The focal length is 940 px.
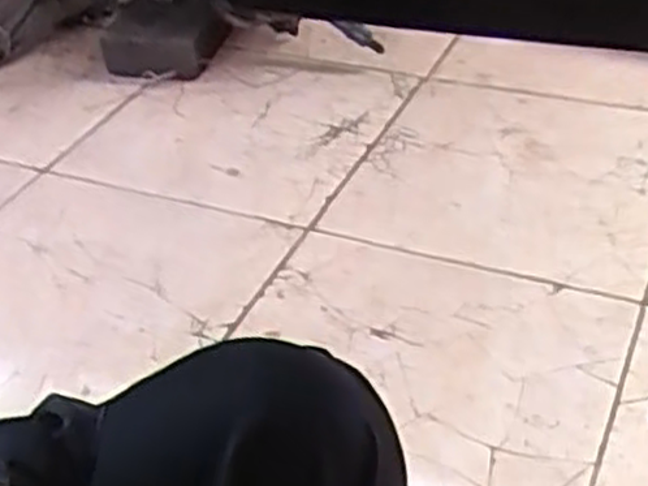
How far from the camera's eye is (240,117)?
1.306 meters

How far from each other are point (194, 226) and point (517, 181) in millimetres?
405

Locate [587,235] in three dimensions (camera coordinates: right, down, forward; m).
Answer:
(0.308, -0.009, 1.075)

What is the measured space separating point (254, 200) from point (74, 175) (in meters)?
0.249

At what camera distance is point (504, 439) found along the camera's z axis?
0.859m

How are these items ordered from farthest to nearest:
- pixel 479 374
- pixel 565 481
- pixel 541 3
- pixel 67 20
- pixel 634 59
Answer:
1. pixel 67 20
2. pixel 634 59
3. pixel 479 374
4. pixel 565 481
5. pixel 541 3

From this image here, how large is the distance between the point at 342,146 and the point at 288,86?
0.577ft

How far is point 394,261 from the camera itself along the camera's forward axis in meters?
1.054

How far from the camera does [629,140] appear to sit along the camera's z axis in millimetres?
1193

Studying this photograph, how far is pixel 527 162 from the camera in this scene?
1.187m

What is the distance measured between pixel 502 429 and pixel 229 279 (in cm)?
35.2

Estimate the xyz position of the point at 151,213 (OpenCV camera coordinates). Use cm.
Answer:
(-21.0, -3.7, 116.2)

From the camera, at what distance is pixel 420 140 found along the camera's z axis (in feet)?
4.035

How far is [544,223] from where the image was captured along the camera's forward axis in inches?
43.45

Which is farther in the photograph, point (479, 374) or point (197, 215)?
point (197, 215)

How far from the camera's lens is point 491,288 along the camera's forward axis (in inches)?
39.74

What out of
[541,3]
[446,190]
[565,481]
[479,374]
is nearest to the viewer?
[541,3]

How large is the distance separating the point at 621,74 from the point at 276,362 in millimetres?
1032

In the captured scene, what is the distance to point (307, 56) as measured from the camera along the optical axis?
1437mm

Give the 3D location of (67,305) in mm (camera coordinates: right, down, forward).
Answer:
(-279, 68, 1042)

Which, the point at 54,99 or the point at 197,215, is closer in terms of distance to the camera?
the point at 197,215

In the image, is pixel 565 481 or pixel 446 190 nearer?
pixel 565 481

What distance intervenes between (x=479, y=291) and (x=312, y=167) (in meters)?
0.308
